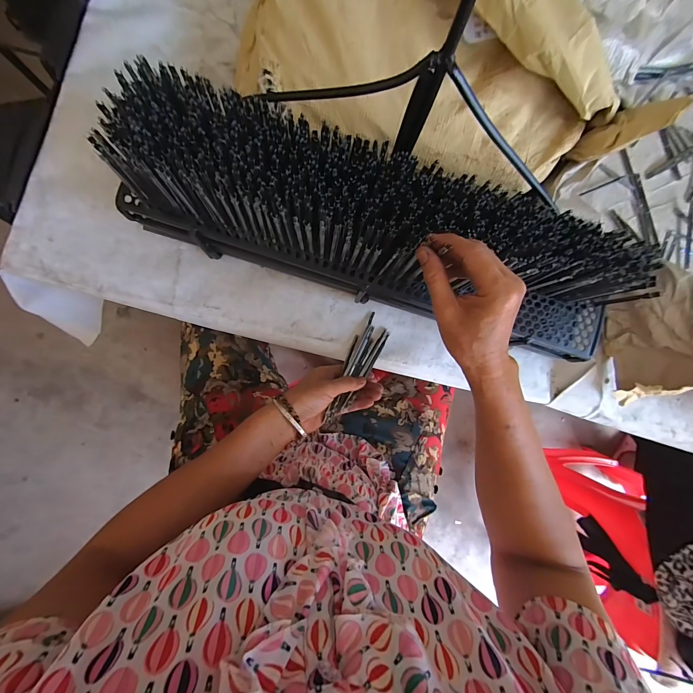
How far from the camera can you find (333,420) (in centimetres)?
49.5

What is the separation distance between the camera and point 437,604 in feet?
0.746

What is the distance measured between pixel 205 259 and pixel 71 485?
0.977 m

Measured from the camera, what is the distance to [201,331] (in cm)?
49.4

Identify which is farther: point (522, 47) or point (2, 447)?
point (2, 447)

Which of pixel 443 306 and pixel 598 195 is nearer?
pixel 443 306

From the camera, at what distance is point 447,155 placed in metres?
0.374

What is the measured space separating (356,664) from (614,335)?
0.549m

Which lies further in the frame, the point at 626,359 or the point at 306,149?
the point at 626,359

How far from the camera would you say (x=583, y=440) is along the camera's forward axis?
3.803ft

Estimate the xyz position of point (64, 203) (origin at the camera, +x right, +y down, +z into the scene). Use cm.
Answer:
(-38.1, -19.3, 41.4)

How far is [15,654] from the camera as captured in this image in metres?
0.166

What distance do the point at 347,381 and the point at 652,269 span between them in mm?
363

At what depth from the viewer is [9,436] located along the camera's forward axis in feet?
3.006

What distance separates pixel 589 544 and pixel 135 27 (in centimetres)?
135.4

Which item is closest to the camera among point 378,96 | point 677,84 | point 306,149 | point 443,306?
point 443,306

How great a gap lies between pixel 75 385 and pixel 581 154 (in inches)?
53.46

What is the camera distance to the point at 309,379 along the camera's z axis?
38.6cm

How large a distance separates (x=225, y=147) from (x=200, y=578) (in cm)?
35.6

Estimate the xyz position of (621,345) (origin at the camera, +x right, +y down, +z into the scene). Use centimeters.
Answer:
(42.5, -0.1, 47.3)

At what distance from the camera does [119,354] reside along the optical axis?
984mm

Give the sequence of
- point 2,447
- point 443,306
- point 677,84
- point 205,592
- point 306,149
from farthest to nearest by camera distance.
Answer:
point 2,447 → point 677,84 → point 306,149 → point 443,306 → point 205,592

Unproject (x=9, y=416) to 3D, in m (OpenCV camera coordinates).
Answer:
(-1.008, 0.208, 0.916)
